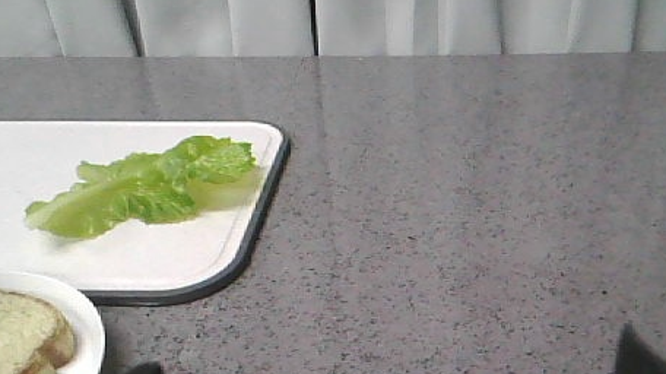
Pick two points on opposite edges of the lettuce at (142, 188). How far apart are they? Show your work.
Actual size: about 15.2 cm
Endpoints: (25, 217), (255, 162)
Apparent size = sqrt((255 - 25)^2 + (217 - 162)^2) = 236 px
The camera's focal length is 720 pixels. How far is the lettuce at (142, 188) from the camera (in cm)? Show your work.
Distance from the camera = focal length * actual size / apparent size = 720 * 15.2 / 236 = 46.4 cm
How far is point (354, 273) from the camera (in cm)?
44.6
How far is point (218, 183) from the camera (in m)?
0.51
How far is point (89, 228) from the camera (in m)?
0.48
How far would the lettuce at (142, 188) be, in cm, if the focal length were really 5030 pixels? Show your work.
Distance from the camera = focal length * actual size / apparent size = 5030 * 15.2 / 236 = 324.0 cm
